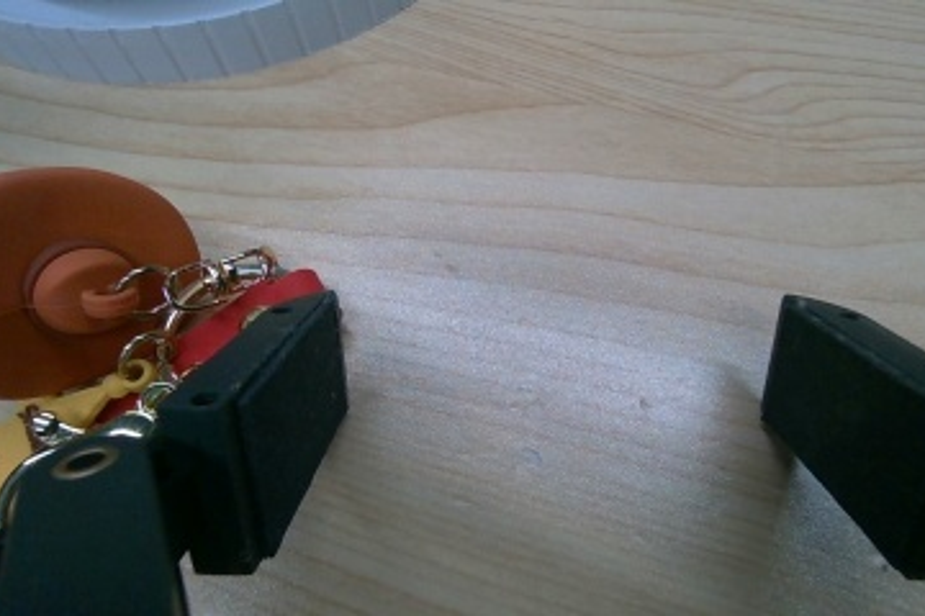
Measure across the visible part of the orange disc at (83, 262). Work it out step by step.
True size ≈ 3.4 cm
Edges: (83, 170), (83, 381)
Size in the image = 381 - 170 = 211 px
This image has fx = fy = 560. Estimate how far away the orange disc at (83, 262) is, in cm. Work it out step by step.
Depth = focal length × true size / size in the image = 560 × 3.4 / 211 = 9.0 cm
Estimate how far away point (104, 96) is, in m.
0.138
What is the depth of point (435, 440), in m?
0.099
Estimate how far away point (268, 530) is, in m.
0.066
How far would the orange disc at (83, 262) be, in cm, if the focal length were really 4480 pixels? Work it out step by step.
Depth = focal length × true size / size in the image = 4480 × 3.4 / 211 = 72.2 cm
